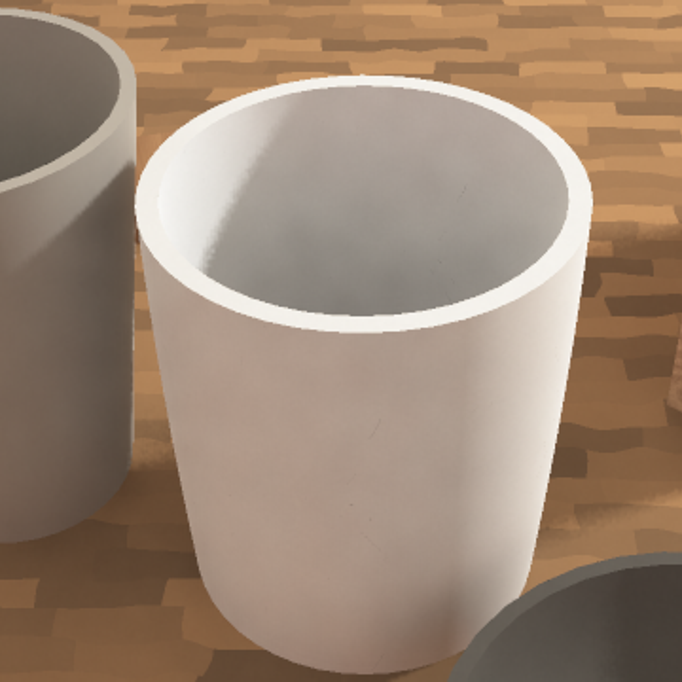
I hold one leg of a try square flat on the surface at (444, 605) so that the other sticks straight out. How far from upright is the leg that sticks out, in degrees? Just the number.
87

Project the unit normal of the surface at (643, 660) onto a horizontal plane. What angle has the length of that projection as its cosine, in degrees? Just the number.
40

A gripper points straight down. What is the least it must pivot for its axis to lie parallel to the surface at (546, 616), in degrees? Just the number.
20

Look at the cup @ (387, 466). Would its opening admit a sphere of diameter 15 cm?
No

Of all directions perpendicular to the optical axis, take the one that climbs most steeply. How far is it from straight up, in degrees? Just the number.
40

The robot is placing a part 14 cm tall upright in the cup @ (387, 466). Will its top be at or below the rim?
No

